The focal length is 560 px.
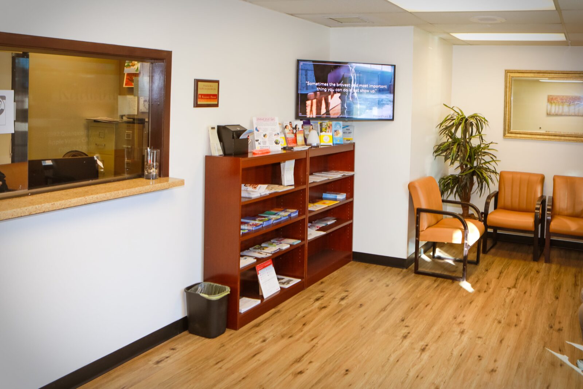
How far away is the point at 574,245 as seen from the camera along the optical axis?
718cm

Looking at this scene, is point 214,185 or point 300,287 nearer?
point 214,185

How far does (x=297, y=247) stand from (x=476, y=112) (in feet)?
11.9

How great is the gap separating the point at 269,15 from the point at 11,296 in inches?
126

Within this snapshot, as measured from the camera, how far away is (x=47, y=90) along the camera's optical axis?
3.20 metres

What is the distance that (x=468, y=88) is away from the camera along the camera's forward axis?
24.6ft

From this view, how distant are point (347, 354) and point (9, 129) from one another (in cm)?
264

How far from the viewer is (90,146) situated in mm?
3529

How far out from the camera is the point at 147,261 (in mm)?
3898

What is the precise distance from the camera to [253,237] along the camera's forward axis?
5.10 meters

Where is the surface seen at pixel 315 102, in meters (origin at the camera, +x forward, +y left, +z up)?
(5.62, -0.24, 0.92)

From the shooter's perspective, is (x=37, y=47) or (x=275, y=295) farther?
(x=275, y=295)

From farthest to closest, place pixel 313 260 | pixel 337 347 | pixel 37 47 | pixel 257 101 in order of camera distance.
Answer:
pixel 313 260, pixel 257 101, pixel 337 347, pixel 37 47

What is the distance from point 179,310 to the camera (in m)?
4.27

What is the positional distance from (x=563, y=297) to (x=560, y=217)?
159 cm

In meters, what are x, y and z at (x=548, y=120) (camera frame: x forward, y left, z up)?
(7.14, -3.27, 0.94)

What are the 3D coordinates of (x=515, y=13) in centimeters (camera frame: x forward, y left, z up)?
(475, -190, 154)

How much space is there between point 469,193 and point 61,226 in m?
5.26

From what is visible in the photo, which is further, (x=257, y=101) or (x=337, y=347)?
(x=257, y=101)

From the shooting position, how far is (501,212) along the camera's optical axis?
689 centimetres

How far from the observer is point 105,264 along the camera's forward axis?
11.6ft

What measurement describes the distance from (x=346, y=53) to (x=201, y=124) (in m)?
2.47

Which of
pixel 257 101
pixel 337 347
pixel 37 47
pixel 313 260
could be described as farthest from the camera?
pixel 313 260
